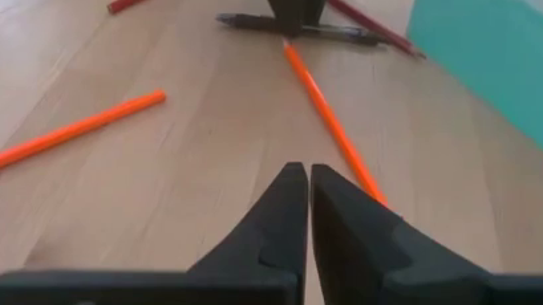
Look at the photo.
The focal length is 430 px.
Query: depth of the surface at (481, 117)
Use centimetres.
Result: Roughly 31.5 cm from the viewpoint.
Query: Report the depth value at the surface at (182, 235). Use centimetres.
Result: That's 22.1 cm.
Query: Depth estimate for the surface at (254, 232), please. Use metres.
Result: Estimated at 0.072 m.
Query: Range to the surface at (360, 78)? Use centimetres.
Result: I'd say 32.2 cm.
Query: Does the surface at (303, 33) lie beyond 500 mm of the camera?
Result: no
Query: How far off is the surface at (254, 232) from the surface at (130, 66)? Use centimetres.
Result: Roughly 25.0 cm.
